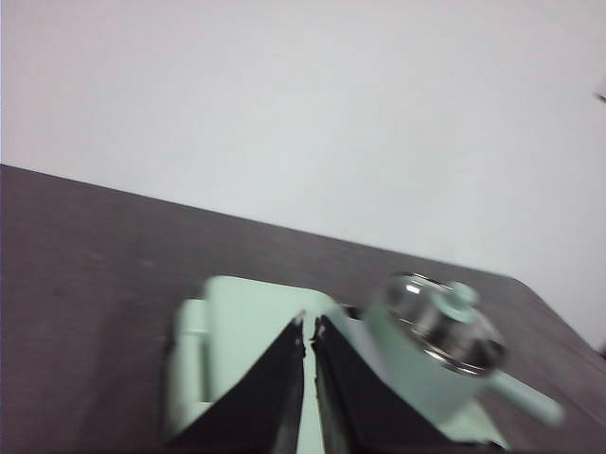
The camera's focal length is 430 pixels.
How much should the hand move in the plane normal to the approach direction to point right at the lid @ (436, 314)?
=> It's 140 millimetres to the right and 188 millimetres down.
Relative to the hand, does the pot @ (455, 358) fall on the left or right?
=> I'd say right.
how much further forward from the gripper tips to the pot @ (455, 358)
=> It's 254 millimetres.
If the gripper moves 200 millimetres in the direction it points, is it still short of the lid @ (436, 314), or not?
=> yes
